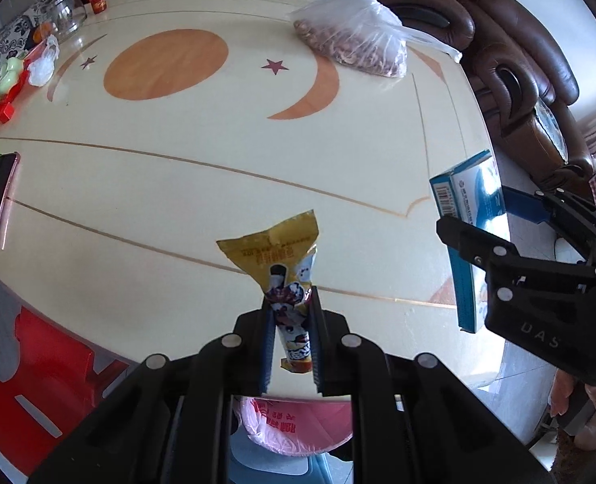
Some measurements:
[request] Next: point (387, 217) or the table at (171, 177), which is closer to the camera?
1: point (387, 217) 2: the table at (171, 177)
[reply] 2
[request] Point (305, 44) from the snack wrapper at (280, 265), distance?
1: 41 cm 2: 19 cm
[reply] 1
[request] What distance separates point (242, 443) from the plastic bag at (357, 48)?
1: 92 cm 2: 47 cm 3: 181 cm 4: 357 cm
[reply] 1
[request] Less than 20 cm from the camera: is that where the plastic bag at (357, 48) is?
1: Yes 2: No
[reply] 2
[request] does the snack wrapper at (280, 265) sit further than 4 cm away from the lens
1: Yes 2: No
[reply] 1
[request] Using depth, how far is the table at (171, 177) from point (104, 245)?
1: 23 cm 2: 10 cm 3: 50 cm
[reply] 2
